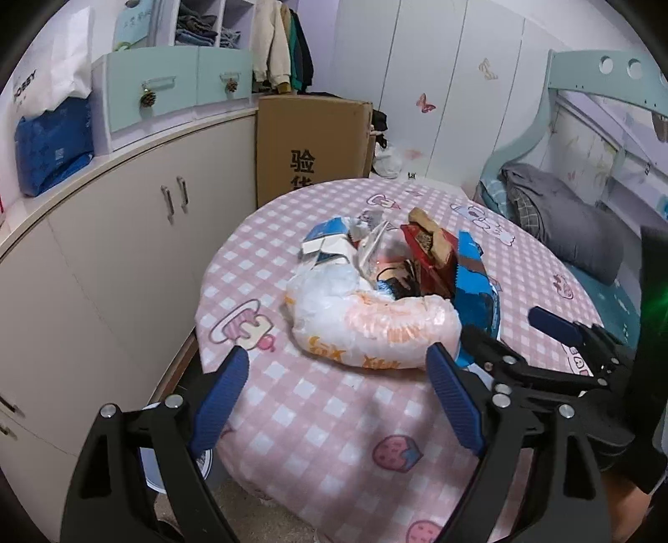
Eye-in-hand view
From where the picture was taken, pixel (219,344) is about 18 cm away.
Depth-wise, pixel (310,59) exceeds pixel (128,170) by 60 cm.
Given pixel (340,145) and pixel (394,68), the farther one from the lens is pixel (394,68).
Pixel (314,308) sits 17 cm from the camera.
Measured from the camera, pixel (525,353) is 20 cm away.
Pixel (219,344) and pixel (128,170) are 57 cm apart.
